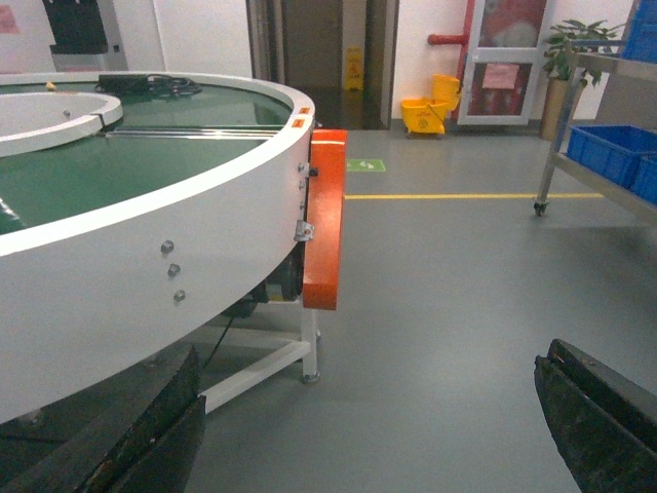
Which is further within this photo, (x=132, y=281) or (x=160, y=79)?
(x=160, y=79)

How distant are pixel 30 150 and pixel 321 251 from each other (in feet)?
2.305

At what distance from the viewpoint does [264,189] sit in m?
0.788

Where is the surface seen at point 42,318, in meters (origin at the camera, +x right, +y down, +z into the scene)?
(-0.378, 0.078, 0.527)

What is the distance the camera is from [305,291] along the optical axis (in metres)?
1.007

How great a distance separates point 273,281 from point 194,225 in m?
0.387

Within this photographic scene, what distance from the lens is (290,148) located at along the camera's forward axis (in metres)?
0.862

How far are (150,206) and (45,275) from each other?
156 millimetres

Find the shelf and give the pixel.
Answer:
[590,185]

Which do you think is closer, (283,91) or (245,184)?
(245,184)

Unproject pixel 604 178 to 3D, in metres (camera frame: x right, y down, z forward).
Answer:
(1.272, -0.383, 1.988)

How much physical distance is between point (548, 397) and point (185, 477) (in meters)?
0.097

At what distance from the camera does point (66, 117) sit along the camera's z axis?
131.3 cm

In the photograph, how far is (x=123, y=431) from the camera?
7.0cm

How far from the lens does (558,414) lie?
100 mm

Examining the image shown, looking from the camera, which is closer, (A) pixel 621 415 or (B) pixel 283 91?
(A) pixel 621 415

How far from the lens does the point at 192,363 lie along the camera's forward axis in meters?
0.097

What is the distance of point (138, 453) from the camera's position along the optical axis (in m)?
0.075
